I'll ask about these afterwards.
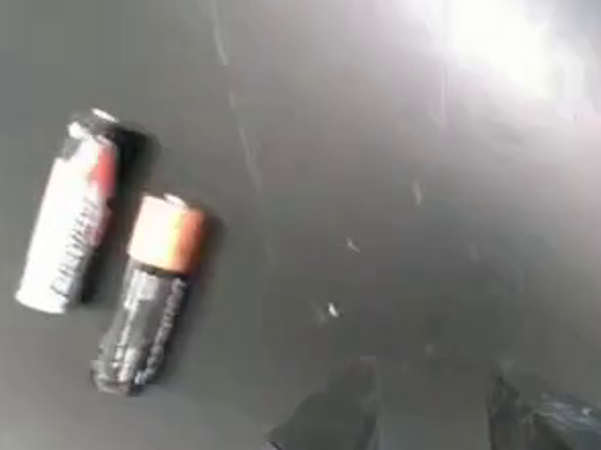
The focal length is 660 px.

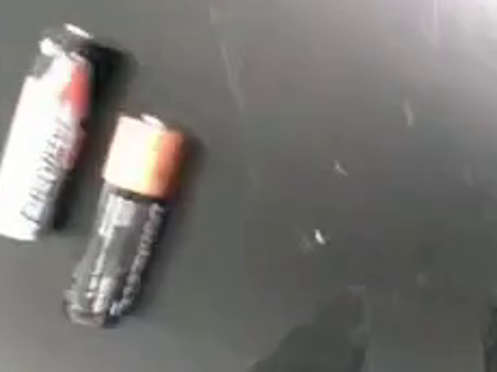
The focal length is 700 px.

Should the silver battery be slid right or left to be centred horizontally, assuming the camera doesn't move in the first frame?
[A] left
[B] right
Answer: B
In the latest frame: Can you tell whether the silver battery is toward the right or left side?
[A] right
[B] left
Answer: B
